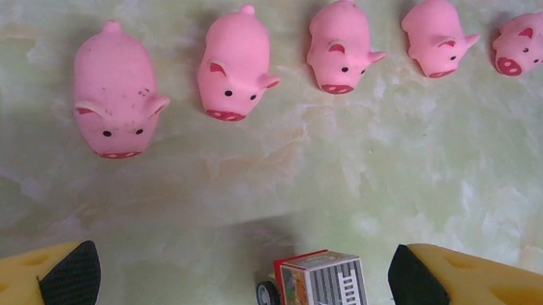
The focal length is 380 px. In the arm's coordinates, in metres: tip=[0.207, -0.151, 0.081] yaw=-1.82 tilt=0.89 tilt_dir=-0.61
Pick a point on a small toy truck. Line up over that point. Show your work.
Small toy truck: at (314, 295)
Spot straight below the gripper: (178, 237)
Gap right in the picture ≈ 0.041 m
Gap up in the picture ≈ -0.019 m
Picture right, in the arm's axes = (cos(yaw), sin(yaw)) = (cos(-1.82), sin(-1.82)) = (-0.247, -0.969)
Picture up, in the arm's axes = (-sin(yaw), cos(yaw)) = (0.969, -0.247)
Move = gap right · picture right + gap up · picture up = 0.041 · (-0.247, -0.969) + (-0.019) · (0.969, -0.247) = (-0.029, -0.035) m
Goal = tip + move = (0.207, -0.151) + (-0.029, -0.035) = (0.178, -0.186) m
Distance to move = √((-0.029)² + (-0.035)²) = 0.045 m
Already lined up (within 0.02 m)? 0.045 ≥ 0.02, so no
